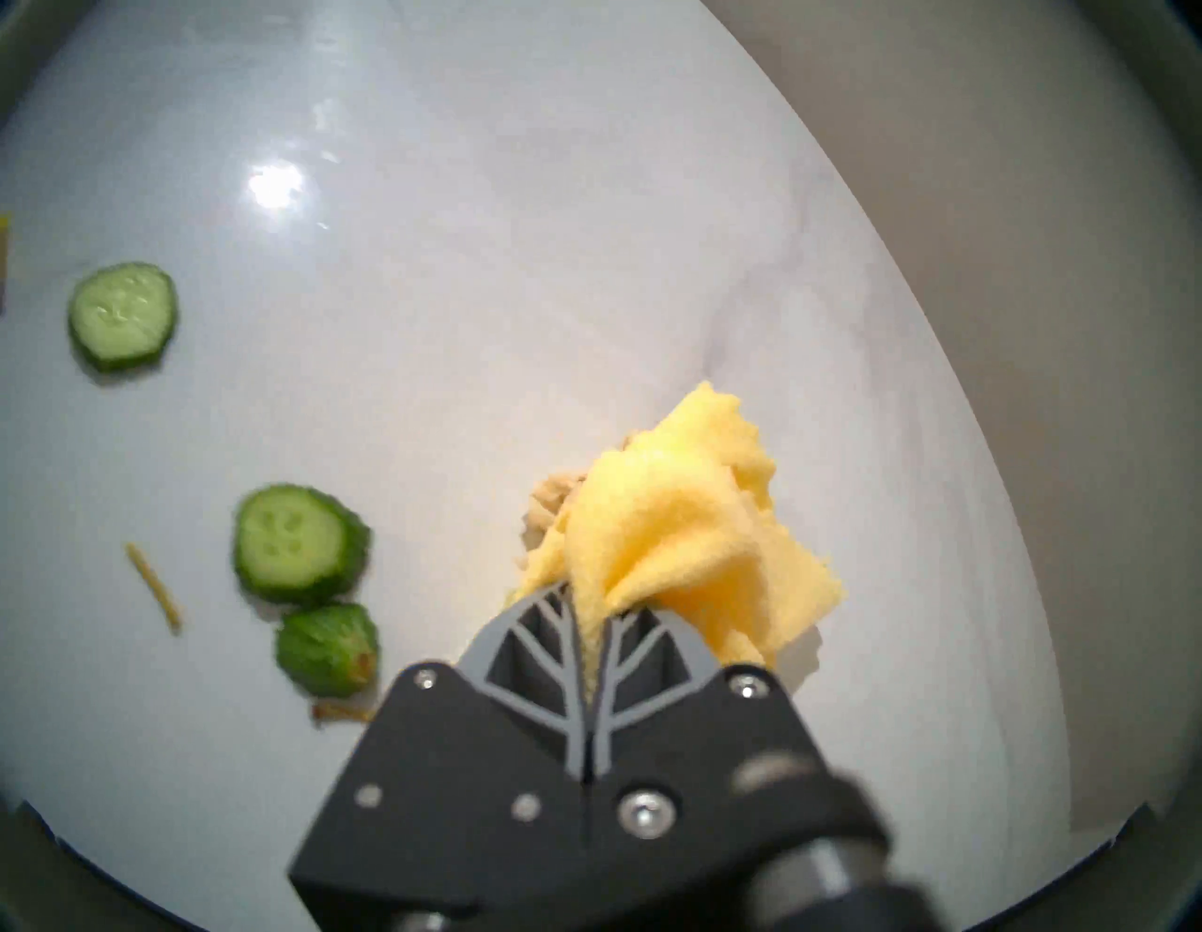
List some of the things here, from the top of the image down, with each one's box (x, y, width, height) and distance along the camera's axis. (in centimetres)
- green cucumber slice: [233, 484, 138, 121]; 9.0 cm
- green cucumber slice: [276, 603, 103, 95]; 8.6 cm
- yellow stick: [311, 701, 63, 23]; 8.8 cm

